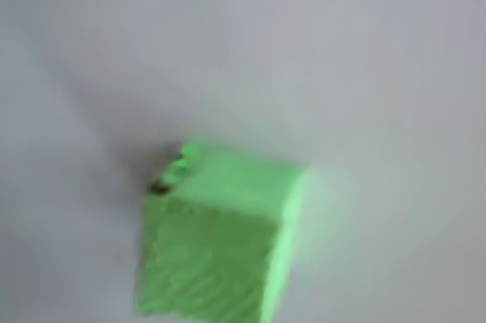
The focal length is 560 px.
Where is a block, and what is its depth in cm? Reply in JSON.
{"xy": [222, 238], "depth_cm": 11.5}
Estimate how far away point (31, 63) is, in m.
0.155
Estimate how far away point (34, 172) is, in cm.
16.9
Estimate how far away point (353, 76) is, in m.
0.123
